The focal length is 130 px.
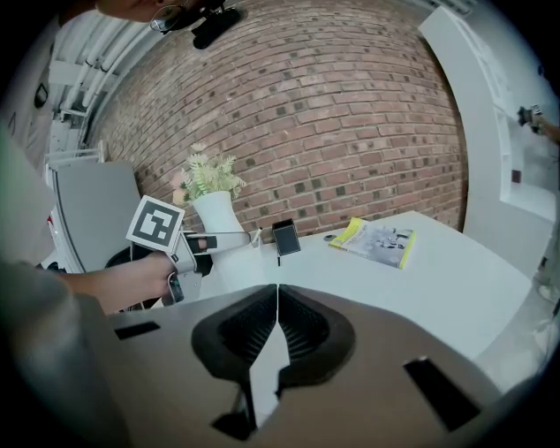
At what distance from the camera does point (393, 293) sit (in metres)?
0.22

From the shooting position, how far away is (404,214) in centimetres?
50.5

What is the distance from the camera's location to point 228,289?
0.754ft

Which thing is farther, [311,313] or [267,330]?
[267,330]

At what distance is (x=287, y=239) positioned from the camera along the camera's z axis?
0.51 metres

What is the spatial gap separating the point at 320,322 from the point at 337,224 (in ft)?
2.01

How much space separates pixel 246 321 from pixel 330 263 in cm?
38.1

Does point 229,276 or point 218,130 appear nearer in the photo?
point 229,276

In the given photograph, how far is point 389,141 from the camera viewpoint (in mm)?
452

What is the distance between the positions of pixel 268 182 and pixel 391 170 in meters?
0.59

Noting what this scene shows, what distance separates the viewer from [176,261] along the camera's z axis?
0.15 meters

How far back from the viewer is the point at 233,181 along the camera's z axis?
257 mm

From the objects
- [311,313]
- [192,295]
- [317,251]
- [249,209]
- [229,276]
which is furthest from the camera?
[249,209]

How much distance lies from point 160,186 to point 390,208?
1309 millimetres

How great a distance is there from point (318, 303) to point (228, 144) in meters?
0.68

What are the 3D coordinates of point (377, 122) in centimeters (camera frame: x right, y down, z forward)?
(43.9, -45.7, 43.1)

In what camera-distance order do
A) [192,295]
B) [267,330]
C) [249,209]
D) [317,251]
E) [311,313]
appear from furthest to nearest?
[249,209]
[317,251]
[192,295]
[267,330]
[311,313]

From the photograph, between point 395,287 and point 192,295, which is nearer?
point 192,295

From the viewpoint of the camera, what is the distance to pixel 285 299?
0.09m

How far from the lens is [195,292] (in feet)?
0.58

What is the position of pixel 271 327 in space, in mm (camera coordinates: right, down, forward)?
(-7, 89, 98)

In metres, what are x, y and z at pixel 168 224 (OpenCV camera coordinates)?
(-0.150, 0.001, 0.149)

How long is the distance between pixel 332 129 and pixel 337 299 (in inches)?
24.91
